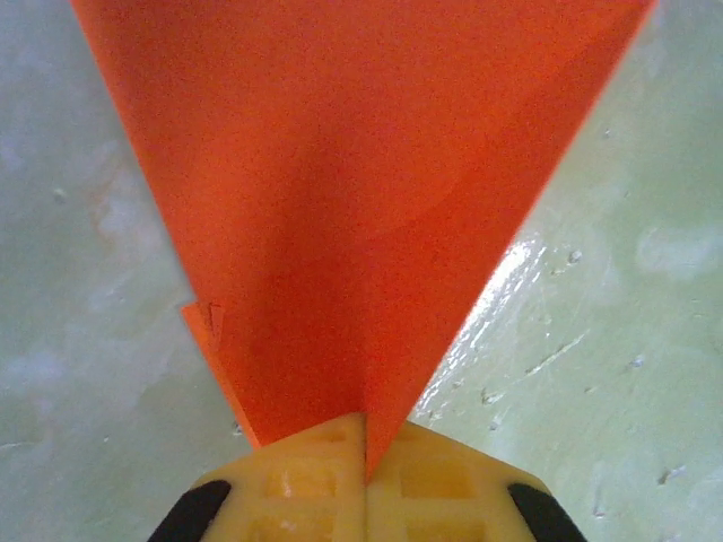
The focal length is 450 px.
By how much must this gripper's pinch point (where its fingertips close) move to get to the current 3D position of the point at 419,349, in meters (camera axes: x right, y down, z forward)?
(0.011, -0.013, 0.001)

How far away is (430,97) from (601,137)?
0.042 meters

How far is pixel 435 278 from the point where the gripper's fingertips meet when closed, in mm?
32

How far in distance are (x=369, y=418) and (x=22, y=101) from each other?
8.6cm

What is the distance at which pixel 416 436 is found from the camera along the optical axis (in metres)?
0.079

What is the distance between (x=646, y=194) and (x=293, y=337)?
89mm

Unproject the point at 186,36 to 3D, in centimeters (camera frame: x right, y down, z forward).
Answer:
(-3.2, -4.3, 8.0)

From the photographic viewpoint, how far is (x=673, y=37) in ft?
0.337

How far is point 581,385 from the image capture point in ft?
0.346

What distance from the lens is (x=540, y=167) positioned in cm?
9.8

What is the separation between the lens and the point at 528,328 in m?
0.101

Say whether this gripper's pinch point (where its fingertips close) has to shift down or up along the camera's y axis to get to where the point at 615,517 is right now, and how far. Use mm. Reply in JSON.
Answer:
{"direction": "down", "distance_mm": 32}

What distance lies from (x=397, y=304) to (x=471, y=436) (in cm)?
3.6

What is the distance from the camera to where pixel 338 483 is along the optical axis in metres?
0.065

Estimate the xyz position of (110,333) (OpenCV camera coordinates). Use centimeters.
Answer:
(-4.8, 1.2, 8.5)

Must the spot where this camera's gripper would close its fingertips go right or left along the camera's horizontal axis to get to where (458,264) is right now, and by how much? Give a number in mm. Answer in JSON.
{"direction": "right", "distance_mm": 20}

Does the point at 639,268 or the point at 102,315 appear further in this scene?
the point at 639,268

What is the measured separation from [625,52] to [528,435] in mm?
91

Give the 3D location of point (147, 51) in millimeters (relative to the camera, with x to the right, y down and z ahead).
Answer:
(-39, -40, 79)

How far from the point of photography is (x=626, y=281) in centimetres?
10.5

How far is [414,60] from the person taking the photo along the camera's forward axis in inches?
3.53

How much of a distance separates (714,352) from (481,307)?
66 millimetres

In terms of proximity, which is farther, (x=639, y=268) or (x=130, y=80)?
(x=639, y=268)

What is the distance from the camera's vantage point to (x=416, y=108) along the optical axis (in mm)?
91
